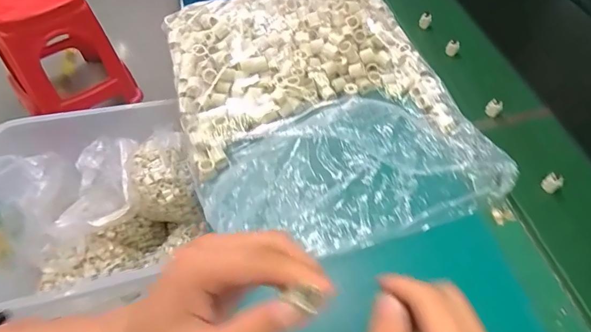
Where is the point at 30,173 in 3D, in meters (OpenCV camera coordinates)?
(-0.602, 0.016, 0.994)

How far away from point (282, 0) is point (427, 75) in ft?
0.837

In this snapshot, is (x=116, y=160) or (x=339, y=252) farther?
(x=116, y=160)

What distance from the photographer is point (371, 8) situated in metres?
0.630

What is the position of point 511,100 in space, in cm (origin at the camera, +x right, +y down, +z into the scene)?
(35.2, -10.7, 64.3)

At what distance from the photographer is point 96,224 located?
0.980 meters

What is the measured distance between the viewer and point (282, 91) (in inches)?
21.86

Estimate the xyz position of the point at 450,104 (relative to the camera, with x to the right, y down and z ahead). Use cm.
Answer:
(21.2, -8.3, 54.4)

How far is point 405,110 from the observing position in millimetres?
549

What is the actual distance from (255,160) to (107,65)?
1337 mm

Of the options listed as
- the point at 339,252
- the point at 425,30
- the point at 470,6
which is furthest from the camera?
the point at 470,6

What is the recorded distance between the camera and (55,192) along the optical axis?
1.038m

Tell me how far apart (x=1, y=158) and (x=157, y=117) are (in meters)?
0.329

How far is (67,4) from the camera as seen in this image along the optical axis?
1.321 meters

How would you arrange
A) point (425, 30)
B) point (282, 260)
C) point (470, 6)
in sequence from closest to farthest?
point (282, 260) < point (425, 30) < point (470, 6)

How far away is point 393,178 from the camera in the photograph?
1.632 ft

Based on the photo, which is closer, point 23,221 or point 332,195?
point 332,195

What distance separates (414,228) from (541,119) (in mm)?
269

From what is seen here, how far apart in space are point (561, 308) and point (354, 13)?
0.467 meters

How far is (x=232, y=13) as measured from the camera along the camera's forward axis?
598 millimetres

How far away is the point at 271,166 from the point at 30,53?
120.8 centimetres

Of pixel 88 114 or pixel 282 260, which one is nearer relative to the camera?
pixel 282 260

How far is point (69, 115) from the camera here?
1042 mm
